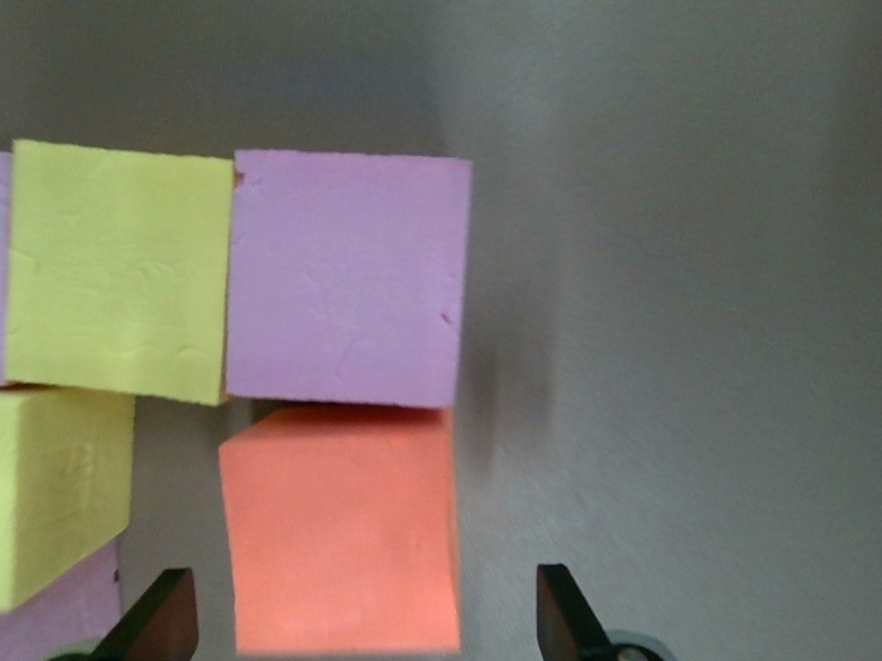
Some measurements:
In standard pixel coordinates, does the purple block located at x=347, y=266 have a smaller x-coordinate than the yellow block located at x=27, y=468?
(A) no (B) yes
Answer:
(A) no
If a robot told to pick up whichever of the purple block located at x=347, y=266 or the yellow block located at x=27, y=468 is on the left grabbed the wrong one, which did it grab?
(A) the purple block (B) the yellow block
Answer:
(A) the purple block
